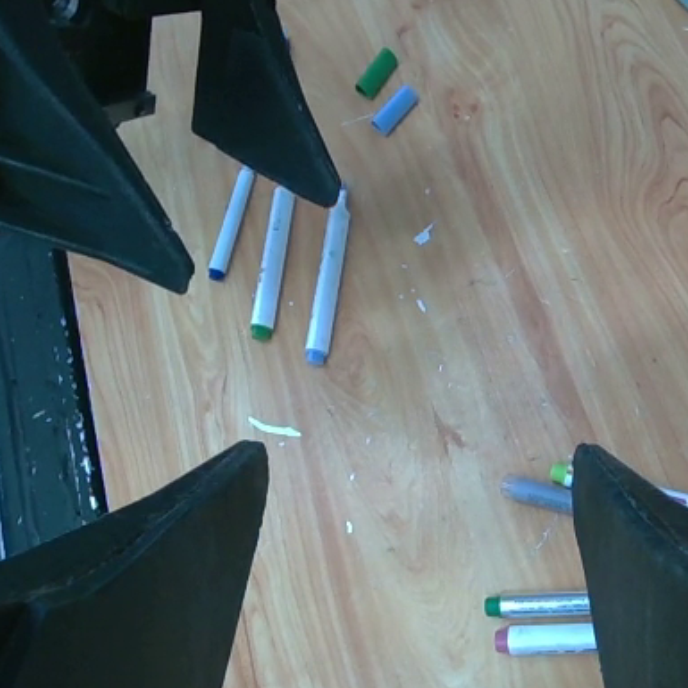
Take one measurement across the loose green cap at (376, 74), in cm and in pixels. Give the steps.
True span ~ 3.4 cm
Endpoints: (361, 95), (393, 52)
Span in pixels = sqrt((393 - 361)**2 + (95 - 52)**2) = 54 px
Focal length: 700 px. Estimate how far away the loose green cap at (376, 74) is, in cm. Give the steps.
Depth = focal length * true span / span in pixels = 700 * 3.4 / 54 = 44.1 cm
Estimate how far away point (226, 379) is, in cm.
40.3
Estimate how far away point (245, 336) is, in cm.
40.8
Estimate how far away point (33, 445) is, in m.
0.421
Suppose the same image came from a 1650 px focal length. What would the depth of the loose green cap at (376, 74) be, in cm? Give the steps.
Depth = focal length * true span / span in pixels = 1650 * 3.4 / 54 = 103.9 cm
